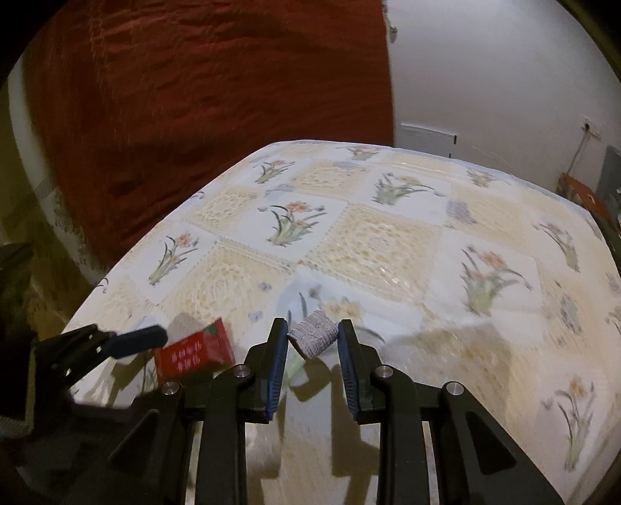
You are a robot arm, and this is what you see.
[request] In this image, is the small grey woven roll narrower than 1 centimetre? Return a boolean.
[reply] false
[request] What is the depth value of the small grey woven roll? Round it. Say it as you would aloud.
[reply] twelve centimetres
